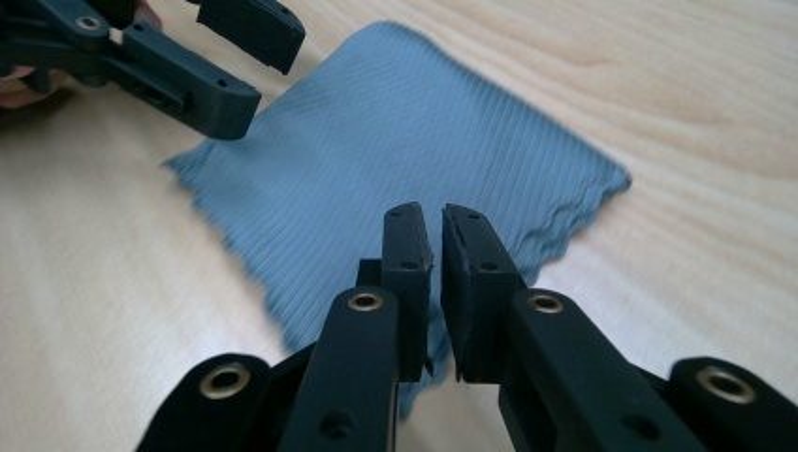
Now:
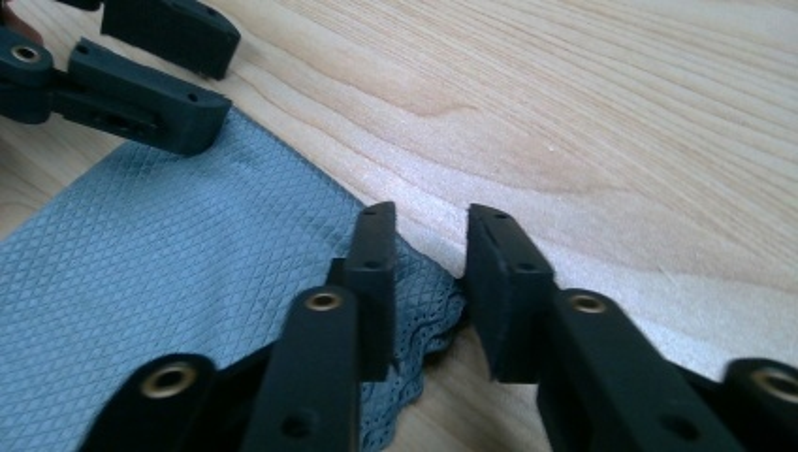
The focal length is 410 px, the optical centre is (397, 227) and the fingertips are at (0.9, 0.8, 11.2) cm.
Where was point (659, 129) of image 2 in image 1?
[775, 89]
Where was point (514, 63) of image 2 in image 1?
[653, 37]
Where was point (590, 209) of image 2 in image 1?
[716, 134]
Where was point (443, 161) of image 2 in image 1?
[595, 93]
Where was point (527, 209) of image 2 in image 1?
[666, 131]
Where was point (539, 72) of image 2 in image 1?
[674, 43]
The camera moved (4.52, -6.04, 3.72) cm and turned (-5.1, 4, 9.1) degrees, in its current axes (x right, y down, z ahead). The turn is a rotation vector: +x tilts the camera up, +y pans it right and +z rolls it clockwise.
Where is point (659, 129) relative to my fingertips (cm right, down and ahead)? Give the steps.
Match in image 1: (775, 89)
Lens distortion: small
With the camera's turn undone = (775, 89) rotated by (5.1, -4, -9.1) degrees = (711, 1)
Shift in y = 1 - 129 = -128 px
Pixels from centre = 1 - 227 = -226 px
Depth = (focal length * move down - pixels from centre * move ahead) / shift = (410 * (-6.04) - (-226) * 3.72) / (-128) = (-2476.4 - (-840.72)) / (-128) = -1635.68 / (-128) = 12.8 cm
Right of the camera = (x - centre x) * depth / focal length = (659 - 397) * 12.8 / 410 = 8.2 cm
Down from the camera = (y - centre y) * depth / focal length = (129 - 227) * 12.8 / 410 = -3.1 cm
From the fingertips = (right, down, depth) - fingertips = (8.2, -3.1, 12.8) - (0.9, 0.8, 11.2) = (7.3, -3.9, 1.6) cm
Would closing now pinch that exact spot? no
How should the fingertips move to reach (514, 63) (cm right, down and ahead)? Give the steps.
Match in image 1: (653, 37)
Lens distortion: small
With the camera's turn undone = (653, 37) rotated by (5.1, -4, -9.1) degrees = (591, -38)
Shift in y = -38 - 63 = -101 px
Pixels from centre = -38 - 227 = -265 px
Depth = (focal length * move down - pixels from centre * move ahead) / shift = (410 * (-6.04) - (-265) * 3.72) / (-101) = (-2476.4 - (-985.8)) / (-101) = -1490.6 / (-101) = 14.8 cm
Right of the camera = (x - centre x) * depth / focal length = (514 - 397) * 14.8 / 410 = 4.2 cm
Down from the camera = (y - centre y) * depth / focal length = (63 - 227) * 14.8 / 410 = -5.9 cm
From the fingertips = (right, down, depth) - fingertips = (4.2, -5.9, 14.8) - (0.9, 0.8, 11.2) = (3.3, -6.7, 3.6) cm
Would closing now pinch that exact spot? no
